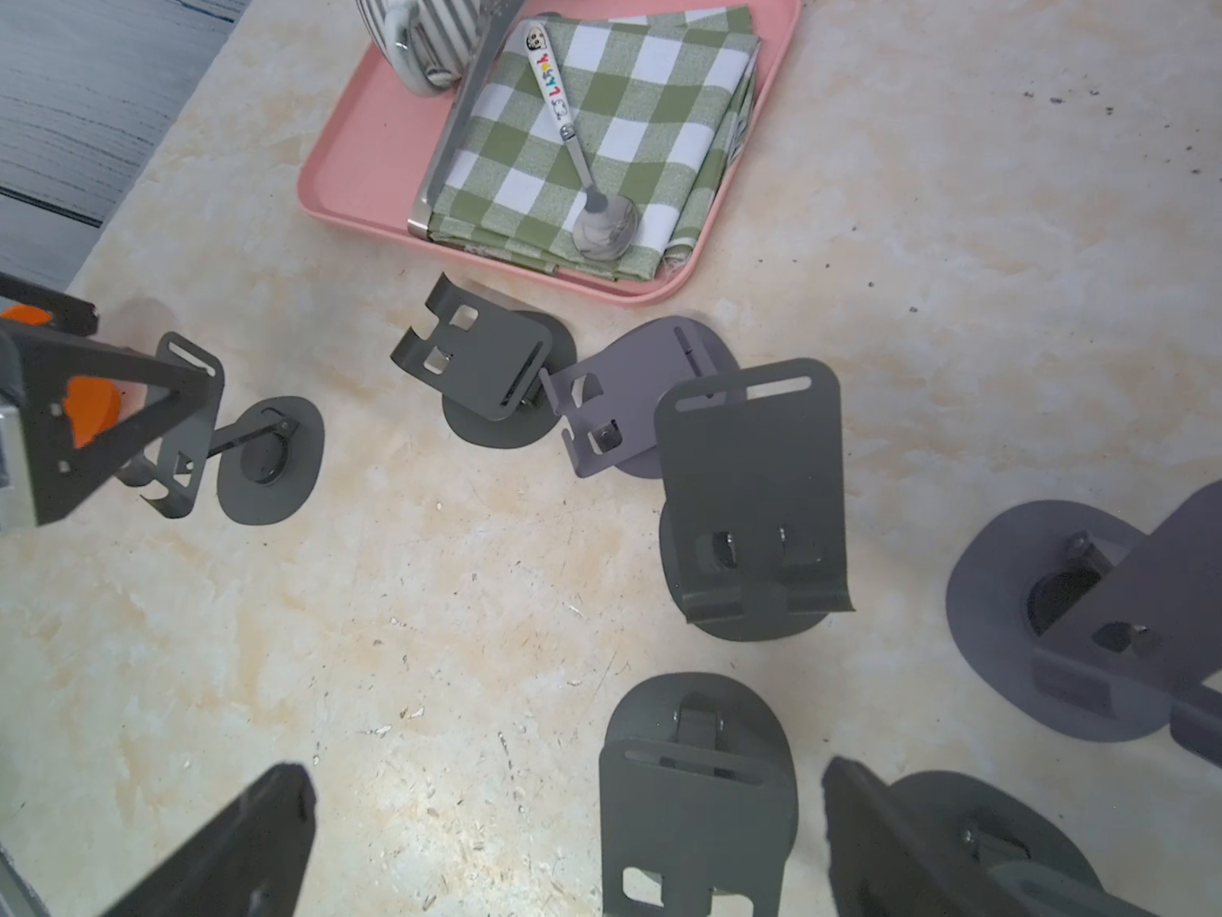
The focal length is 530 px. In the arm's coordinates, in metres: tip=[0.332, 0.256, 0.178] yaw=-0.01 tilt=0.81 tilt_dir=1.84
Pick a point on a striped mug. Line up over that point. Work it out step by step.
Striped mug: pixel (417, 1)
Spot straight below the gripper: (672, 702)
Error right in the picture ≈ -0.126 m
Error up in the picture ≈ 0.365 m
Picture right, in the arm's axes = (cos(yaw), sin(yaw)) = (cos(-0.01), sin(-0.01)) = (1.000, -0.010)
Picture up, in the arm's axes = (-sin(yaw), cos(yaw)) = (0.010, 1.000)
Move = error right × picture right + error up × picture up = -0.126 × (1.000, -0.010) + 0.365 × (0.010, 1.000) = (-0.122, 0.366) m
Target = tip + move = (0.332, 0.256) + (-0.122, 0.366) = (0.210, 0.622) m
Distance to move = √((-0.122)² + 0.366²) = 0.386 m
Already lined up (within 0.02 m)? 0.386 ≥ 0.02, so no
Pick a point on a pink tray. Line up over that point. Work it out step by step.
Pink tray: pixel (365, 167)
Spot straight below the gripper: (672, 702)
Error right in the picture ≈ -0.207 m
Error up in the picture ≈ 0.336 m
Picture right, in the arm's axes = (cos(yaw), sin(yaw)) = (cos(-0.01), sin(-0.01)) = (1.000, -0.010)
Picture up, in the arm's axes = (-sin(yaw), cos(yaw)) = (0.010, 1.000)
Move = error right × picture right + error up × picture up = -0.207 × (1.000, -0.010) + 0.336 × (0.010, 1.000) = (-0.204, 0.338) m
Target = tip + move = (0.332, 0.256) + (-0.204, 0.338) = (0.128, 0.594) m
Distance to move = √((-0.204)² + 0.338²) = 0.395 m
Already lined up (within 0.02 m)? 0.395 ≥ 0.02, so no
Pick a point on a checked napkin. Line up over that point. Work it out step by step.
Checked napkin: pixel (655, 75)
Spot straight below the gripper: (672, 702)
Error right in the picture ≈ 0.008 m, after correcting for the viewing angle (in raw pixels, the point is left of the landing spot)
Error up in the picture ≈ 0.330 m
Picture right, in the arm's axes = (cos(yaw), sin(yaw)) = (cos(-0.01), sin(-0.01)) = (1.000, -0.010)
Picture up, in the arm's axes = (-sin(yaw), cos(yaw)) = (0.010, 1.000)
Move = error right × picture right + error up × picture up = 0.008 × (1.000, -0.010) + 0.330 × (0.010, 1.000) = (0.011, 0.330) m
Target = tip + move = (0.332, 0.256) + (0.011, 0.330) = (0.343, 0.586) m
Distance to move = √(0.011² + 0.330²) = 0.330 m
Already lined up (within 0.02 m)? 0.330 ≥ 0.02, so no
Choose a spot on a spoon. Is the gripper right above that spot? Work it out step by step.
Spoon: pixel (608, 220)
Spot straight below the gripper: (672, 702)
Error right in the picture ≈ -0.021 m
Error up in the picture ≈ 0.233 m
Picture right, in the arm's axes = (cos(yaw), sin(yaw)) = (cos(-0.01), sin(-0.01)) = (1.000, -0.010)
Picture up, in the arm's axes = (-sin(yaw), cos(yaw)) = (0.010, 1.000)
Move = error right × picture right + error up × picture up = -0.021 × (1.000, -0.010) + 0.233 × (0.010, 1.000) = (-0.019, 0.233) m
Target = tip + move = (0.332, 0.256) + (-0.019, 0.233) = (0.313, 0.489) m
Distance to move = √((-0.019)² + 0.233²) = 0.234 m
Lined up (within 0.02 m)? 0.234 ≥ 0.02, so no
